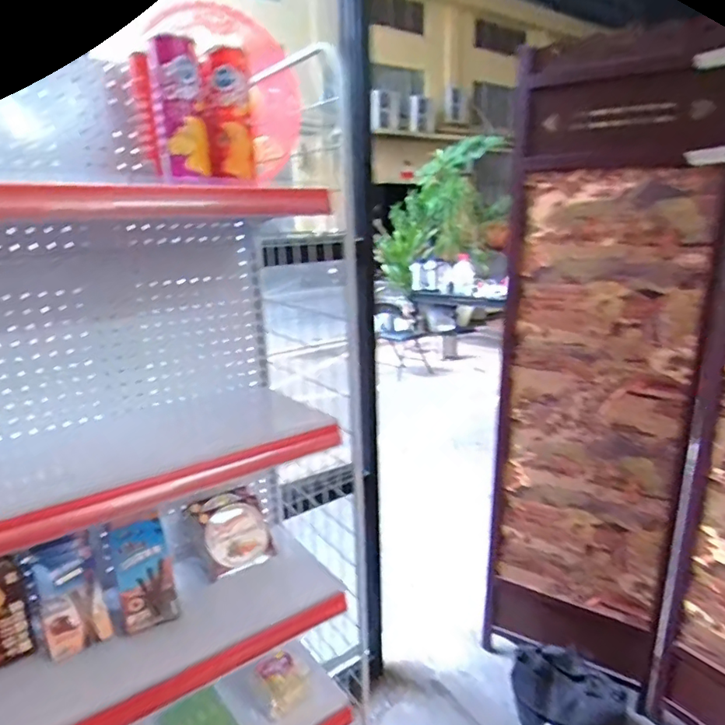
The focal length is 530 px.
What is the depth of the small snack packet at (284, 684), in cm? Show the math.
Endpoints: (280, 649), (280, 718)
Physical size ≈ 13.5 cm
Size in the image = 718 - 649 = 69 px
Distance = focal length * physical size / size in the image = 530 * 13.5 / 69 = 103.7 cm
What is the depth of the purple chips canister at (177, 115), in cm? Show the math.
Endpoints: (171, 34), (189, 177)
Physical size ≈ 20.8 cm
Size in the image = sqrt((189 - 171)^2 + (177 - 34)^2) = 144 px
Distance = focal length * physical size / size in the image = 530 * 20.8 / 144 = 76.6 cm
